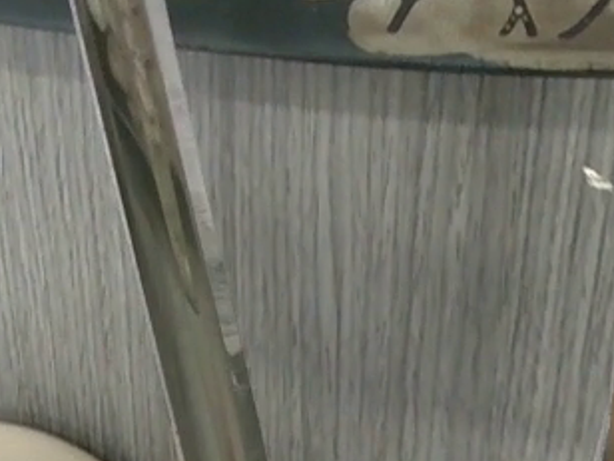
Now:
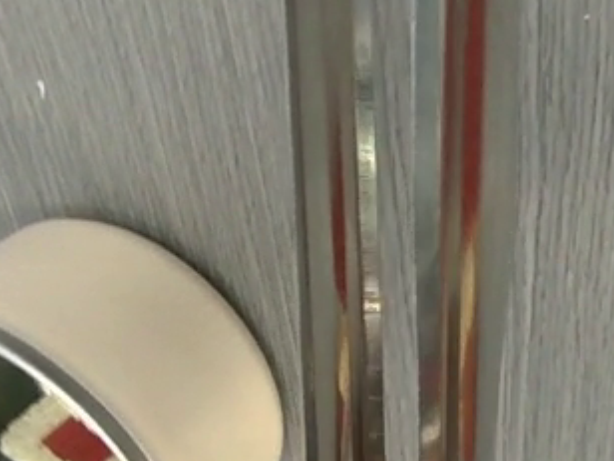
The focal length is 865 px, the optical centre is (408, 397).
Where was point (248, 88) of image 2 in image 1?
[246, 306]
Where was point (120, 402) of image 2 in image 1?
out of view
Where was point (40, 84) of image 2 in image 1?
out of view
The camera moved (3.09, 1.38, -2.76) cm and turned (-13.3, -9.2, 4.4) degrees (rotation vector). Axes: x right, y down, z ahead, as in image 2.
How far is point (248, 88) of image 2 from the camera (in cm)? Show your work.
In image 1: (246, 306)
Lens distortion: small
With the camera's turn undone = (246, 306) rotated by (13.3, 9.2, -4.4) degrees = (368, 105)
Disparity in x = 368 - 248 = 120 px
Pixels from centre = 368 - 408 = -40 px
Depth = (focal length * move right - pixels from centre * move ahead) / disparity = (865 * 3.09 - (-40) * (-2.76)) / 120 = (2672.85 - 110.4) / 120 = 2562.45 / 120 = 21.4 cm
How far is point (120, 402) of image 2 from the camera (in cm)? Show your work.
In image 1: out of view, so can't triangulate
Estimated depth ≈ 21.3 cm
